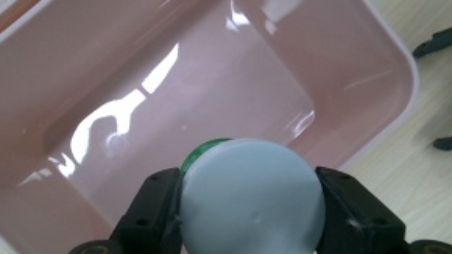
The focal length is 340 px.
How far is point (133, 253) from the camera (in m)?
0.073
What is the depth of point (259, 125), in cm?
29.6
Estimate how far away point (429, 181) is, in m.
0.320
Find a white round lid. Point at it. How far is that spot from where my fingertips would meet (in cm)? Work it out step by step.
Where the fingertips would meet: pixel (244, 195), depth ≈ 11.4 cm
White round lid: pixel (253, 200), depth ≈ 9.0 cm
Ahead = object depth - fingertip depth = 9.0 - 11.4 = -2.4 cm
Right of the fingertips ≈ 0.1 cm
Down from the fingertips ≈ 0.0 cm
Distance = sqrt(ahead^2 + right^2 + down^2) = sqrt((-2.4)^2 + 0.1^2 + 0.0^2) = 2.4 cm
